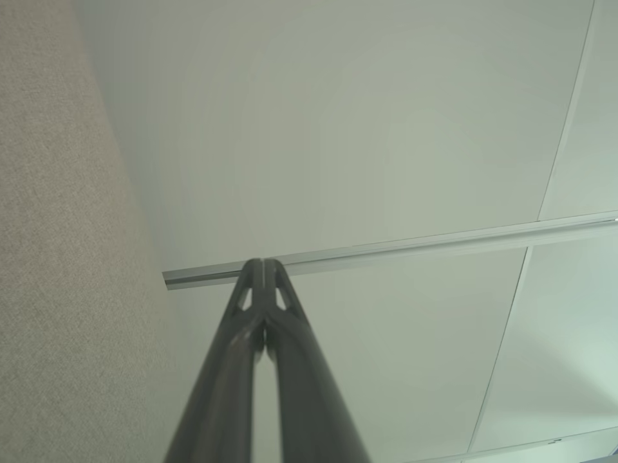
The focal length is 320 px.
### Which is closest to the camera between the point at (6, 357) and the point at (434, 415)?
the point at (6, 357)

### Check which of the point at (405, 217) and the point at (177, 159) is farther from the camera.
the point at (405, 217)

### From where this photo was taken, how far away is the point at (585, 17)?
72.8 centimetres

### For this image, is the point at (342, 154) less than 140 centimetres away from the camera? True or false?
true

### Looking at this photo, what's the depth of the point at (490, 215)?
89.2 centimetres

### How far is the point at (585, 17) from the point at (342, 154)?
60.4 centimetres

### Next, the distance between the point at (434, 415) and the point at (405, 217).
80.7 centimetres

